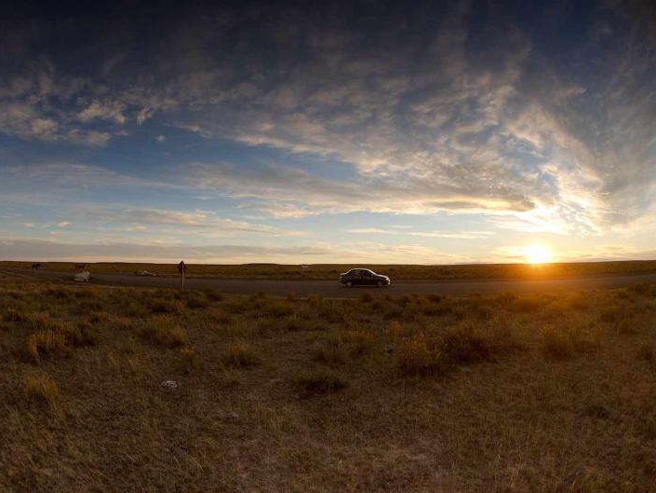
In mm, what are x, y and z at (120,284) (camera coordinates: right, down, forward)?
(-20533, 3825, 38842)

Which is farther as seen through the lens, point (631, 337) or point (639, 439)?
point (631, 337)

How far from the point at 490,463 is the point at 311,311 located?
11.7 metres

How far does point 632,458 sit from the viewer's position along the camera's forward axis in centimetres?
463

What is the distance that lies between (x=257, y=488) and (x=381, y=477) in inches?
51.1

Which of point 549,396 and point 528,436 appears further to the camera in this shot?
point 549,396

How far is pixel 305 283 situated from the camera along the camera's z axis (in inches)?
1592

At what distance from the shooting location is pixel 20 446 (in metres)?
4.70

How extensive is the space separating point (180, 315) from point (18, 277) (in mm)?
44560

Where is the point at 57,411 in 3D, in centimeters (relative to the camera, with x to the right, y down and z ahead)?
(-394, 240, 567)

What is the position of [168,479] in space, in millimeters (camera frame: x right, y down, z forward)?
(-1687, 2470, 4175)

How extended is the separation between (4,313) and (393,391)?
13.1m

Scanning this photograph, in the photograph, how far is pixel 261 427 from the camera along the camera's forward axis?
546 centimetres

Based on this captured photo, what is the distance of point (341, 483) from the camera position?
162 inches

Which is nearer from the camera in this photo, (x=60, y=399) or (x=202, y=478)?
(x=202, y=478)

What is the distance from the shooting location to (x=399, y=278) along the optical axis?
51.2 meters

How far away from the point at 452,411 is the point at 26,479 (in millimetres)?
5381

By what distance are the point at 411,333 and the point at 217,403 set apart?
6.76 meters

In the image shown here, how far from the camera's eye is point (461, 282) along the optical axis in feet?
129

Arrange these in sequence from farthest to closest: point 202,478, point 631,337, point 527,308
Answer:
1. point 527,308
2. point 631,337
3. point 202,478

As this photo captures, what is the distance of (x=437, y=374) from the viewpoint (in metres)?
7.58

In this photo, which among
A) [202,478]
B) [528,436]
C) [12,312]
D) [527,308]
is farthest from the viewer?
[527,308]

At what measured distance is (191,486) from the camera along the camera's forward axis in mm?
4037
